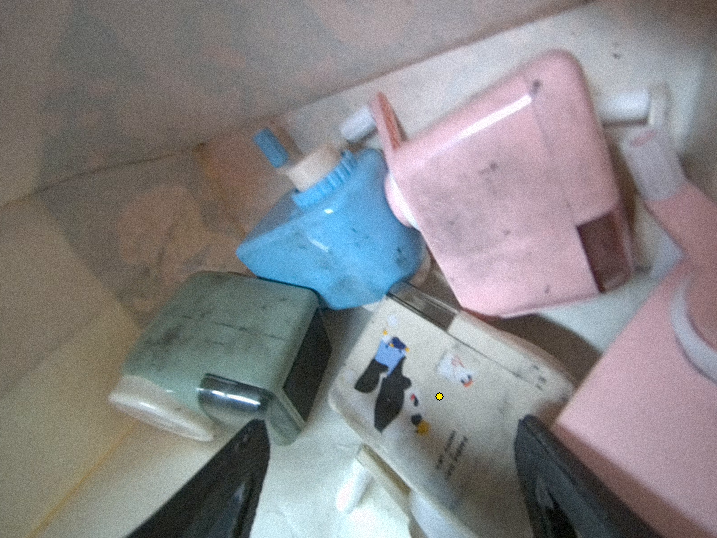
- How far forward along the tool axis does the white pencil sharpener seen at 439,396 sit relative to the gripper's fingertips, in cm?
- 2.2 cm.
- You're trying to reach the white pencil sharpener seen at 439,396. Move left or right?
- Right.
